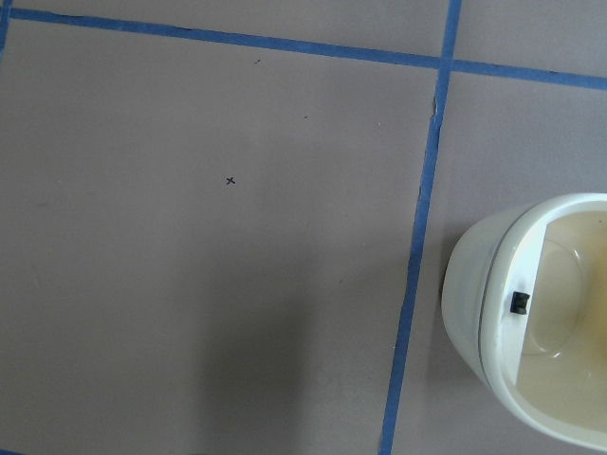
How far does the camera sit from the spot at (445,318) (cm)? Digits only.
34.6
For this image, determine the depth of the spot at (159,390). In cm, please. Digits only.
38.3
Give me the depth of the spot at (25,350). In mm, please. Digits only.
394
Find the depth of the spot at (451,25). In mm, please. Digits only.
371
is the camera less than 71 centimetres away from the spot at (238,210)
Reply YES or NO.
YES.
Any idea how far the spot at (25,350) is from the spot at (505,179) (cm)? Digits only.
44.6
